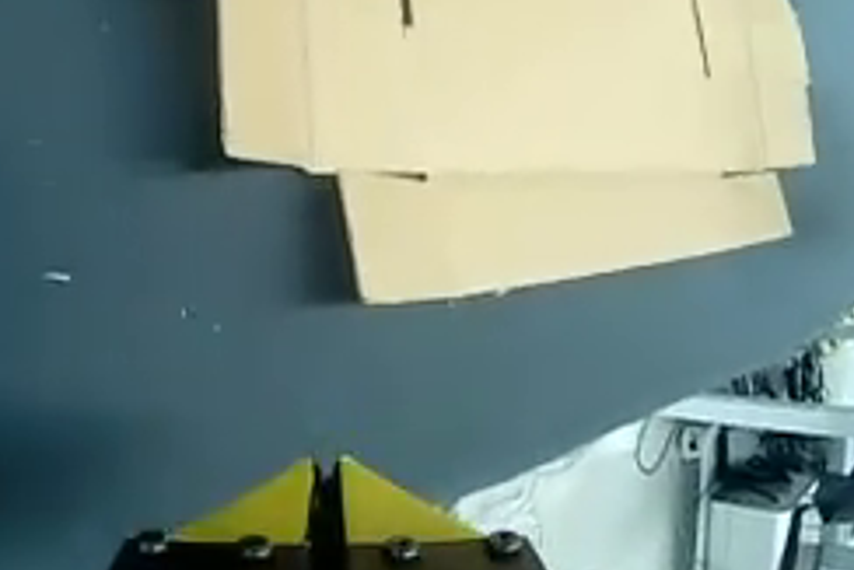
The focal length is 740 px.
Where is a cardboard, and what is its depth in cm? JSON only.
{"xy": [428, 239], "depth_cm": 20.9}
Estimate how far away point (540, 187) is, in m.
0.250
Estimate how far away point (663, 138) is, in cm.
29.8
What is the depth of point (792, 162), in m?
0.347
